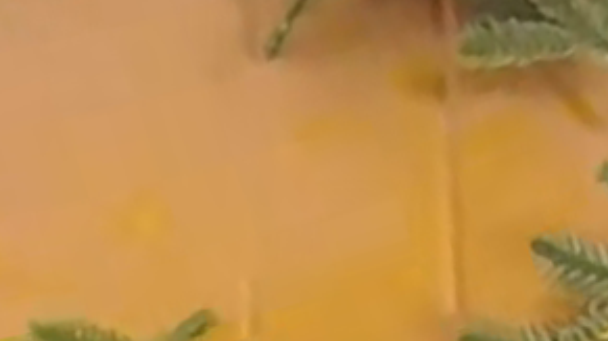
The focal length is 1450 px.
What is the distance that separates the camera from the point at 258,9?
40.8 centimetres

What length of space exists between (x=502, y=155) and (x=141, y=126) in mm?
99

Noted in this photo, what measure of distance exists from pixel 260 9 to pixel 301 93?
3.2 cm

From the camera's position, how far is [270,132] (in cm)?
38.6

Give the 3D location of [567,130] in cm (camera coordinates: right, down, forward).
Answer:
(6.6, -1.0, 35.9)

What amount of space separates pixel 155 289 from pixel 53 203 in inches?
1.57

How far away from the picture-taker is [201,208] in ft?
1.239

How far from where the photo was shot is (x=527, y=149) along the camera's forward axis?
1.182ft

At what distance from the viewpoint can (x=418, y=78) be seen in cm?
38.4

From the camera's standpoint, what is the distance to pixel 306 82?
0.392 m

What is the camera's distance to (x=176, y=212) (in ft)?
1.239

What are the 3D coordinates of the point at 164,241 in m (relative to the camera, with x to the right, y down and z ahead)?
(-0.035, 0.018, 0.373)

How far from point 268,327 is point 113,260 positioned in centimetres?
4.7

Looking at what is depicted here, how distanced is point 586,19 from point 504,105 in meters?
0.031

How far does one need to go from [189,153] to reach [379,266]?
2.57 inches

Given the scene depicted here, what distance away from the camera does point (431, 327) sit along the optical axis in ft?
1.102

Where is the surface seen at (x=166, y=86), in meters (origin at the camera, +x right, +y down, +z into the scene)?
(-0.037, -0.022, 0.400)

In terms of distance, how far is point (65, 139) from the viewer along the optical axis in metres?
0.396
